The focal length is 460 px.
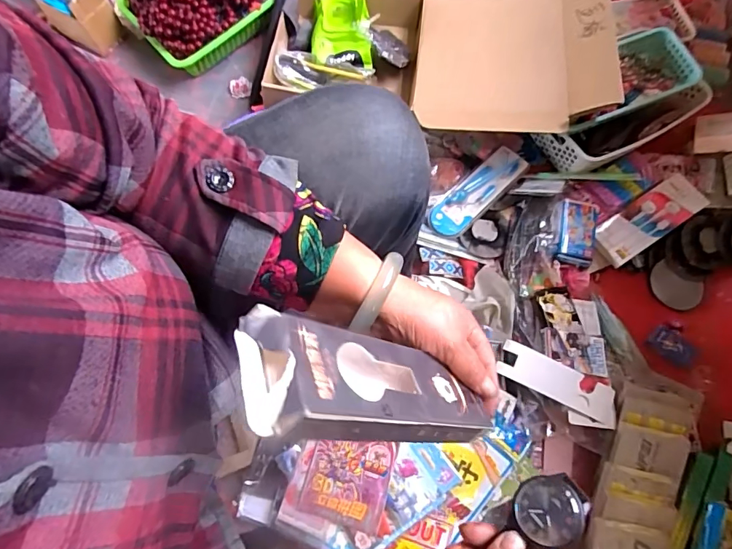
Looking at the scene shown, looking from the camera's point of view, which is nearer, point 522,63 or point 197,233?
point 197,233

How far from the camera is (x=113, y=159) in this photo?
26.1 centimetres

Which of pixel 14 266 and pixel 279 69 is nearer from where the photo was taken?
pixel 14 266

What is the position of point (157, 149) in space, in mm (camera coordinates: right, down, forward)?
(-138, -83, 307)

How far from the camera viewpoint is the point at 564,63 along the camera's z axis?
83.1 cm

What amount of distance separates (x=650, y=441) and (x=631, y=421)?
1.32 inches

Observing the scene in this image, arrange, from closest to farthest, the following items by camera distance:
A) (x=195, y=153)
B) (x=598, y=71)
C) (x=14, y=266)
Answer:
(x=14, y=266)
(x=195, y=153)
(x=598, y=71)

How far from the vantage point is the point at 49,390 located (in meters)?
0.190

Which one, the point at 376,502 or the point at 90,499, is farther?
the point at 376,502

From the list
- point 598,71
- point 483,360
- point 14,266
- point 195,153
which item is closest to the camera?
point 14,266

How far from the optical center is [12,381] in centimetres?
17.5

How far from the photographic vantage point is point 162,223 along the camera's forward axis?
0.319 metres

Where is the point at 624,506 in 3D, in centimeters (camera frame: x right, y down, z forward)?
(35.1, 31.5, 62.8)

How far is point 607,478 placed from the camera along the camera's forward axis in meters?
0.648

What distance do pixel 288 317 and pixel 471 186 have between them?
64.3 centimetres

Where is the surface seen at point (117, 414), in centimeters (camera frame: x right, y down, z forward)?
(-11.8, 6.6, 21.9)

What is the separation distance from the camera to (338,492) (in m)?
0.640

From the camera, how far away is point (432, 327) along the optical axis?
0.325 m

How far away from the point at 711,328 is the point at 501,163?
45.4cm

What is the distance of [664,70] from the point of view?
84.0 cm

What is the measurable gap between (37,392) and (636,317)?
0.860 metres

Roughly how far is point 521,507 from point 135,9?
3.510 ft

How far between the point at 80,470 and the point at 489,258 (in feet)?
2.285
